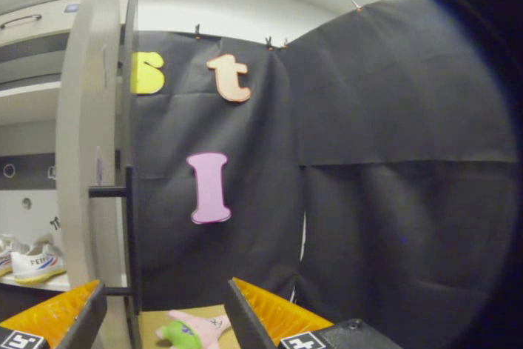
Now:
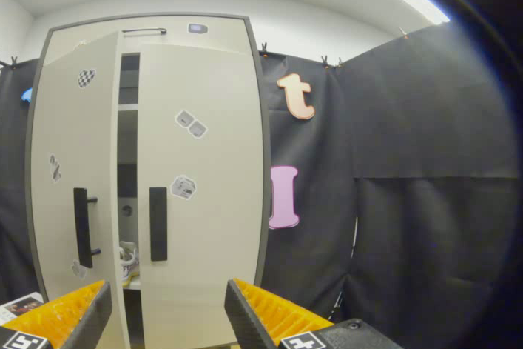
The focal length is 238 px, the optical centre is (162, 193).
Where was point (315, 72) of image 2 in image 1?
[255, 54]
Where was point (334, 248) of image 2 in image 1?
[278, 245]
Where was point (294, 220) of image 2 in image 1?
[224, 214]
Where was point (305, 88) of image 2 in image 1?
[241, 69]
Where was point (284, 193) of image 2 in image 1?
[211, 184]
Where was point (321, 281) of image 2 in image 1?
[265, 282]
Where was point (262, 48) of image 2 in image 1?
[195, 30]
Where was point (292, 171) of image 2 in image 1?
[220, 159]
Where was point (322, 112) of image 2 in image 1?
[260, 95]
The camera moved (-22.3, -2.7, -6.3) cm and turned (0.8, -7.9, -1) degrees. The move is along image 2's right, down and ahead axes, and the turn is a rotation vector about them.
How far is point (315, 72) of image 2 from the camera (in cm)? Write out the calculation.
Same point in image 1: (255, 54)
Lens distortion: too large to triangulate
Depth ≈ 92.5 cm
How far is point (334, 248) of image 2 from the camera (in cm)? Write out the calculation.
Same point in image 1: (278, 245)
Lens distortion: too large to triangulate
Depth ≈ 95.5 cm
